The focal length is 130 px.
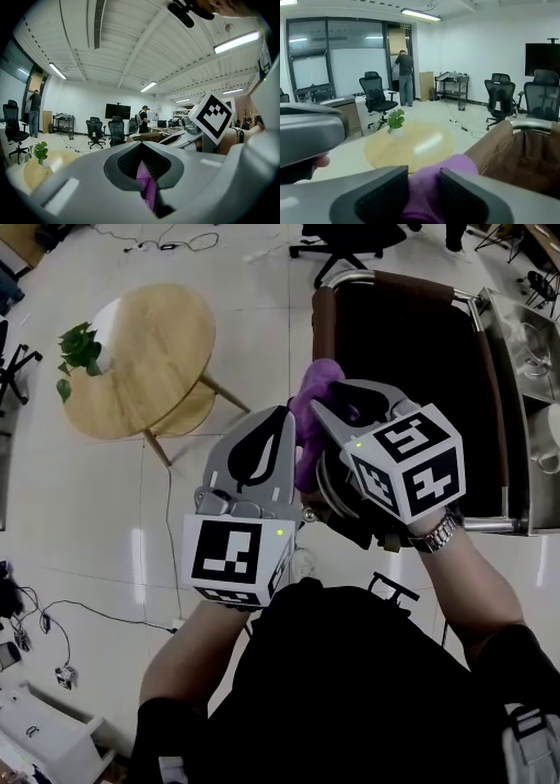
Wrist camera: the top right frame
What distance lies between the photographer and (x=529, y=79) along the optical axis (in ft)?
7.037

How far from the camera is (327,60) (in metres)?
2.460

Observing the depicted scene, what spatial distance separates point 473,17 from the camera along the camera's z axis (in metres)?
2.598

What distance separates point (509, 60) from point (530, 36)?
710mm

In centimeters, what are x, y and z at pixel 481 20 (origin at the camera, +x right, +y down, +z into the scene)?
(149.4, -224.7, 249.9)

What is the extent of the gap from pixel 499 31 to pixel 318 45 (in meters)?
4.164

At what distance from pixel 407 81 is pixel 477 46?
195.6 centimetres

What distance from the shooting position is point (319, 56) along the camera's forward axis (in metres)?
2.363

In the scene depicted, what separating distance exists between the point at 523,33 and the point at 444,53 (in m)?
2.094

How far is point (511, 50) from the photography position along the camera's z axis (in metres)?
2.252

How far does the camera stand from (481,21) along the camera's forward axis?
98.82 inches

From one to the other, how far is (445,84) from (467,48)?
3.722 feet

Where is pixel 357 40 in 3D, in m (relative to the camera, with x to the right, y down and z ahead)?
(-1.591, -1.768, 2.752)

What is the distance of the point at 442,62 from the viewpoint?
3.595 metres

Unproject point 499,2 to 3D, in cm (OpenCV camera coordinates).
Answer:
(183.9, -255.3, 207.9)

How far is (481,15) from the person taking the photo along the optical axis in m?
2.460

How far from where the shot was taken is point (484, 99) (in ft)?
9.804
